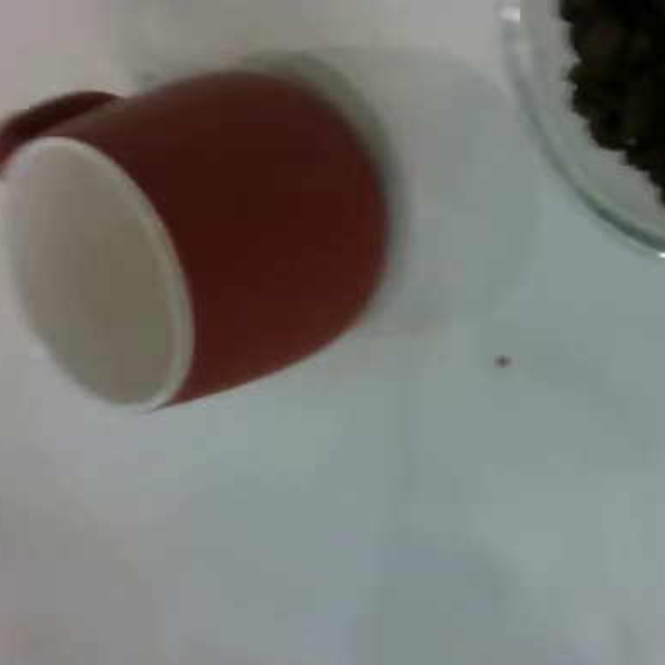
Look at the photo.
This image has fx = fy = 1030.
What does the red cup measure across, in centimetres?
around 11.2 centimeters

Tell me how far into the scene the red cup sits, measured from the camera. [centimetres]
around 27.2 centimeters

